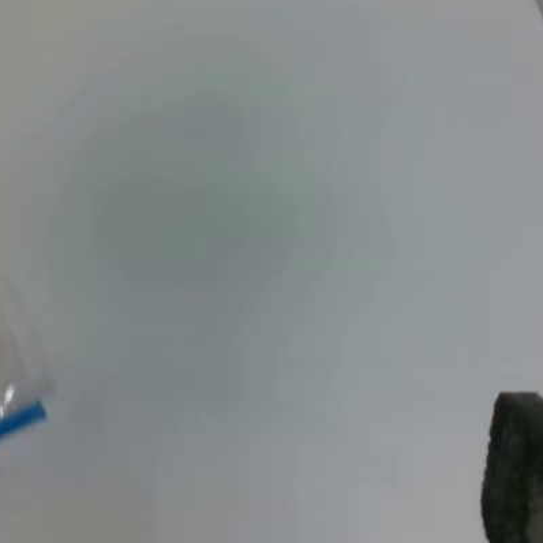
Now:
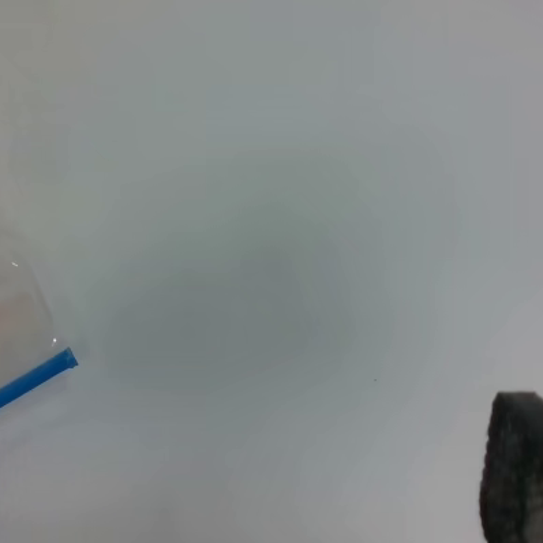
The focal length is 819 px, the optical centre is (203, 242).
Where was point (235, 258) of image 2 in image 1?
[214, 310]
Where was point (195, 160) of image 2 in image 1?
[178, 193]
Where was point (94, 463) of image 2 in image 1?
[63, 524]
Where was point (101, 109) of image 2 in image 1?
[81, 122]
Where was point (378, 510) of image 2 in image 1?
out of view
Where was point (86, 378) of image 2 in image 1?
[57, 430]
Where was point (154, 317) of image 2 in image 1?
[130, 368]
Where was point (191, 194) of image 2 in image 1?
[172, 232]
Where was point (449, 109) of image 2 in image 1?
[438, 165]
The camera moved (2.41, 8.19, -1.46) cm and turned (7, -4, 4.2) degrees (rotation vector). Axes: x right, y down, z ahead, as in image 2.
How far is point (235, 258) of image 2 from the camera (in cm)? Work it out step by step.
In image 1: (214, 310)
Lens distortion: small
With the camera's turn undone = (214, 310) rotated by (-7, 4, -4.2) degrees = (281, 410)
Parallax in y = 410 − 258 = 152 px
Pixels from centre = 410 − 242 = 168 px
Depth = (focal length × move down − pixels from centre × move ahead) ÷ parallax = (819 × 8.19 − 168 × (-1.46)) ÷ 152 = (6707.61 − (-245.28)) ÷ 152 = 6952.89 ÷ 152 = 45.7 cm
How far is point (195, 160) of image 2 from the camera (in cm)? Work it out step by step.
In image 1: (178, 193)
Lens distortion: small
With the camera's turn undone = (178, 193) rotated by (-7, 4, -4.2) degrees = (235, 293)
Parallax in y = 293 − 160 = 133 px
Pixels from centre = 293 − 242 = 51 px
Depth = (focal length × move down − pixels from centre × move ahead) ÷ parallax = (819 × 8.19 − 51 × (-1.46)) ÷ 133 = (6707.61 − (-74.46)) ÷ 133 = 6782.07 ÷ 133 = 51.0 cm
